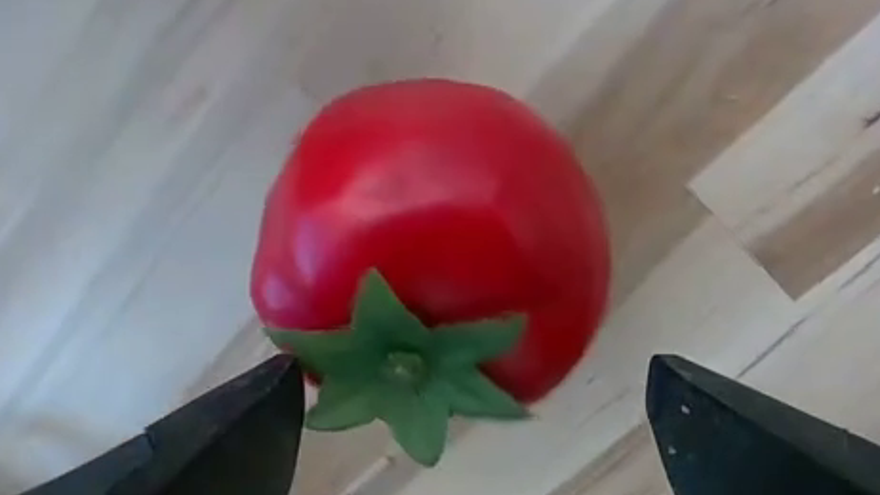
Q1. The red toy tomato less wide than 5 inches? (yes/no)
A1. yes

